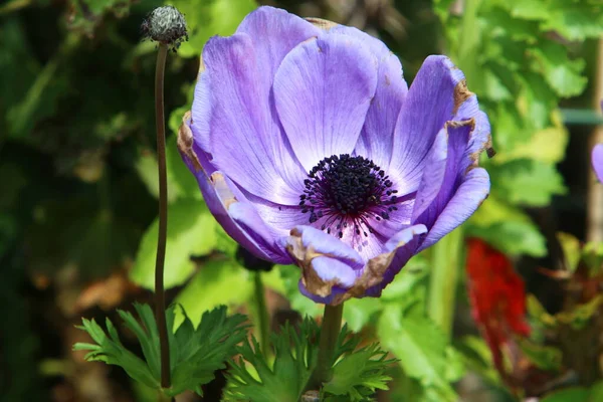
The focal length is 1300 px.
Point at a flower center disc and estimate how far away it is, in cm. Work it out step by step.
Pixel: (347, 194)
Edge pixels: (302, 194), (396, 196)
Apparent size = √((396 - 302)² + (196 - 194)²) = 94 px
Actual size ≈ 2.3 cm
Distance = focal length × actual size / apparent size = 1300 × 2.3 / 94 = 31.8 cm
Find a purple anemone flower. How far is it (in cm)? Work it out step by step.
Pixel: (332, 152)
Edge pixels: (199, 82), (467, 215)
Apparent size = √((467 - 199)² + (215 - 82)²) = 299 px
Actual size ≈ 6.9 cm
Distance = focal length × actual size / apparent size = 1300 × 6.9 / 299 = 30.0 cm
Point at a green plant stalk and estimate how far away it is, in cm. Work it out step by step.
Pixel: (161, 218)
Edge pixels: (161, 43), (164, 387)
Apparent size = √((164 - 161)² + (387 - 43)²) = 344 px
Actual size ≈ 7.3 cm
Distance = focal length × actual size / apparent size = 1300 × 7.3 / 344 = 27.6 cm
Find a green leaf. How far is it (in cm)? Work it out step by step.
Pixel: (182, 348)
Edge pixels: (73, 348), (244, 338)
Apparent size = √((244 - 73)² + (348 - 338)²) = 171 px
Actual size ≈ 3.9 cm
Distance = focal length × actual size / apparent size = 1300 × 3.9 / 171 = 29.6 cm
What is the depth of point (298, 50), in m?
0.297
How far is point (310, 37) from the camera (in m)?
0.298
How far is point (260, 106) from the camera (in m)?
0.300
